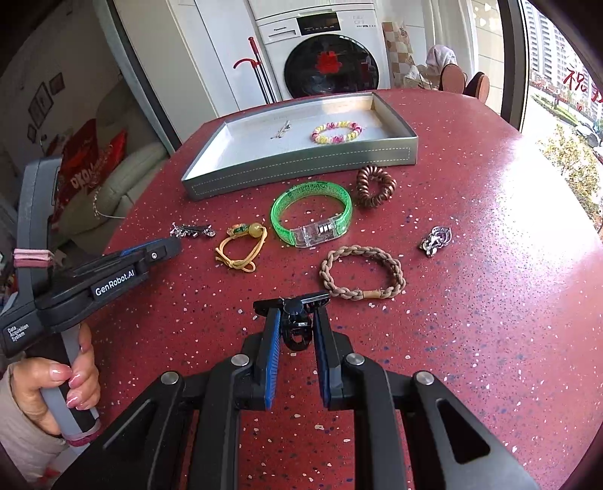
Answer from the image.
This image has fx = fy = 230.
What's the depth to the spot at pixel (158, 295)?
It's roughly 209 mm from the lens.
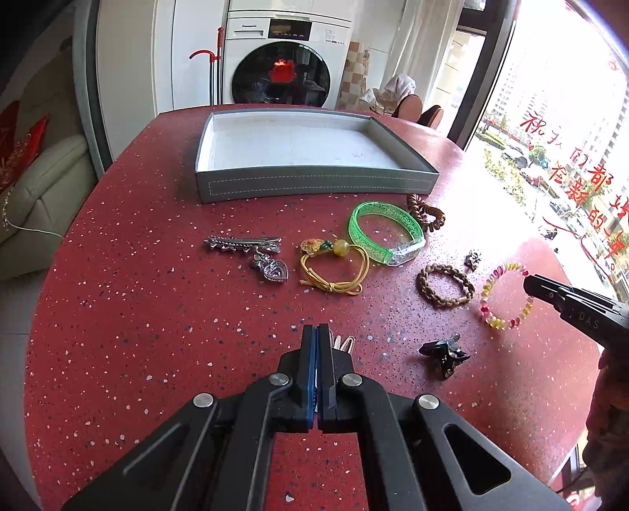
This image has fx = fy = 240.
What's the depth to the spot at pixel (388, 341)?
It's roughly 164 mm from the lens.
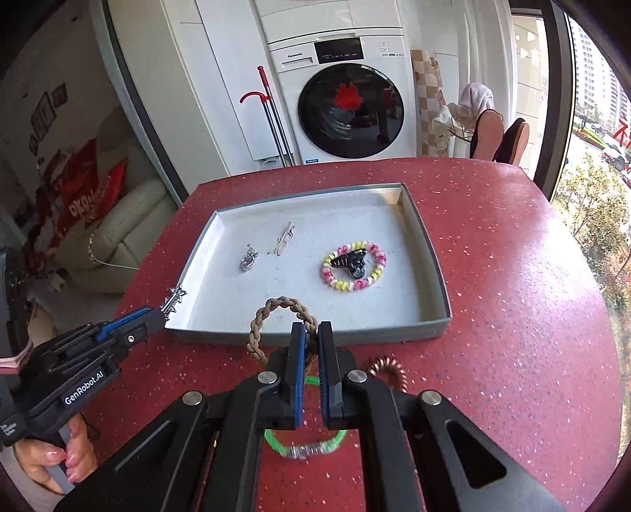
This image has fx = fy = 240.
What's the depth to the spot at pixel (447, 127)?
It's roughly 705 mm from the lens.
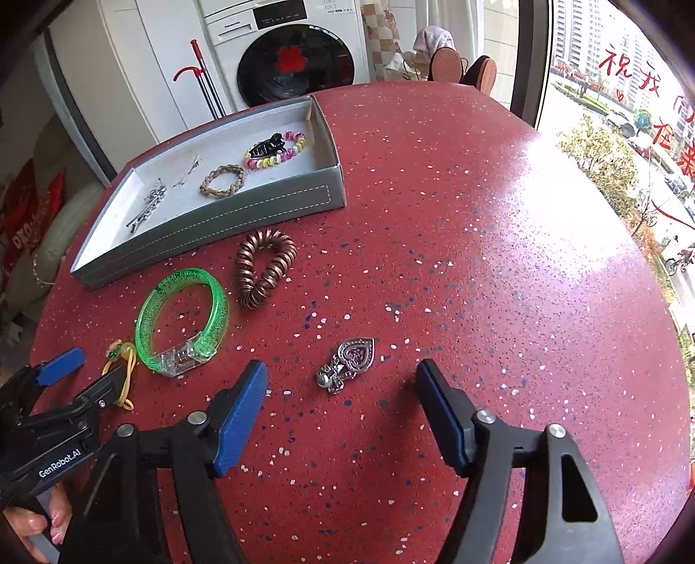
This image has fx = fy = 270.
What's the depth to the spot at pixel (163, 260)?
It's roughly 196 mm from the lens.
